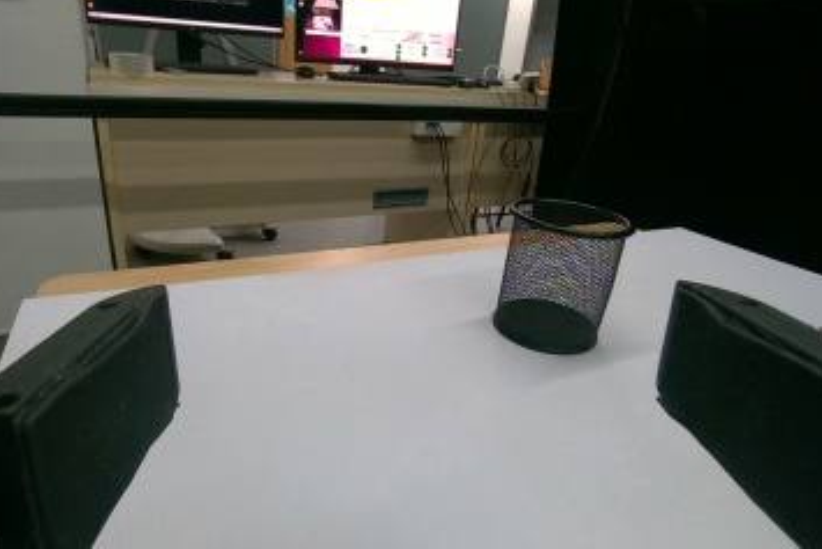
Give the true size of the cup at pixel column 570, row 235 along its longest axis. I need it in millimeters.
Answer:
I'd say 126 millimeters.
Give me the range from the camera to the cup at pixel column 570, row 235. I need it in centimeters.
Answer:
Its depth is about 33.9 centimeters.
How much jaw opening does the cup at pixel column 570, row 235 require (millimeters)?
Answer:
I'd estimate 77 millimeters.
